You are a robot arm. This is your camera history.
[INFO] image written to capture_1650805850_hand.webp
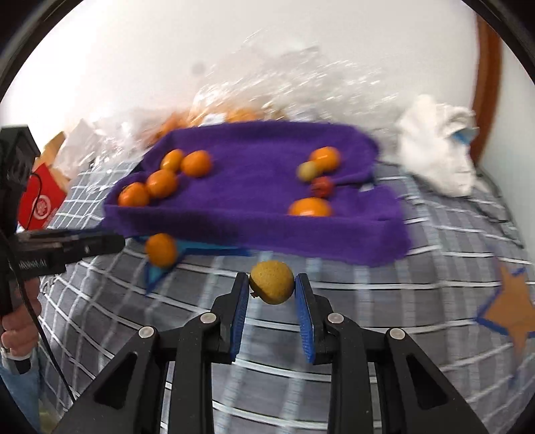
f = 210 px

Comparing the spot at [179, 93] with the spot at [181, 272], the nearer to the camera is the spot at [181, 272].
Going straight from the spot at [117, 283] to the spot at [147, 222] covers eight centimetres.
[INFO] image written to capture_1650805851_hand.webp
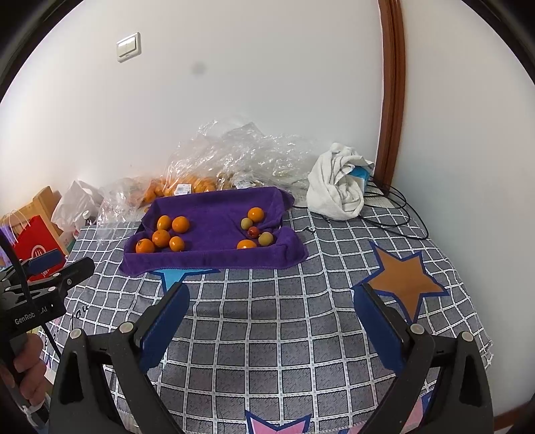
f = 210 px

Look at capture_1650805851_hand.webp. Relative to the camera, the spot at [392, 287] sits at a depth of thirty centimetres.
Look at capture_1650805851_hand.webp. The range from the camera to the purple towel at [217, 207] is fifty centimetres.
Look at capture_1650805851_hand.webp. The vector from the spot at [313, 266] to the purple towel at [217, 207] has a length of twenty-eight centimetres.
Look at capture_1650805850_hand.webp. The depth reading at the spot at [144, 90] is forty centimetres.
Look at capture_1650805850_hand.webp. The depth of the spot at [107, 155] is thirty-two centimetres.
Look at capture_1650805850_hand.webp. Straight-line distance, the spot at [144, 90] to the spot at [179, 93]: thirteen centimetres.
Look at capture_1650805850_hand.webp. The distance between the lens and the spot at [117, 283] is seventeen centimetres.
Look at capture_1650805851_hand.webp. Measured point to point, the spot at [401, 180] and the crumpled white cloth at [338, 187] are thirty-two centimetres apart.
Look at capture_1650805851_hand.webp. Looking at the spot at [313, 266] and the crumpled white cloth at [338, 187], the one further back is the crumpled white cloth at [338, 187].
